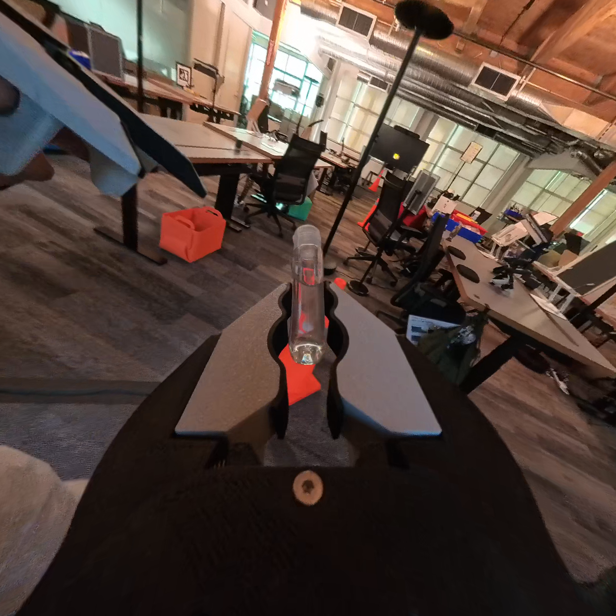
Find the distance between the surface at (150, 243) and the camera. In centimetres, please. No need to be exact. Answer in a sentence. In this image, the depth of the surface at (150, 243) is roughly 201 centimetres.
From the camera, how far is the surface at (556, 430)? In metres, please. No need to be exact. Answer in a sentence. The z-distance from the camera to the surface at (556, 430) is 2.03 metres.
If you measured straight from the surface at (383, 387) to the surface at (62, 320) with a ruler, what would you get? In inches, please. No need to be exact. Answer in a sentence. The segment joining the surface at (383, 387) and the surface at (62, 320) has a length of 67 inches.
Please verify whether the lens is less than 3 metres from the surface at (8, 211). Yes
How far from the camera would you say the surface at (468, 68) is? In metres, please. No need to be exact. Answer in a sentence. Measured from the camera, the surface at (468, 68) is 4.49 metres away.
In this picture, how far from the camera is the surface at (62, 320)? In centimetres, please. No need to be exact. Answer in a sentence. Relative to the camera, the surface at (62, 320) sits at a depth of 125 centimetres.
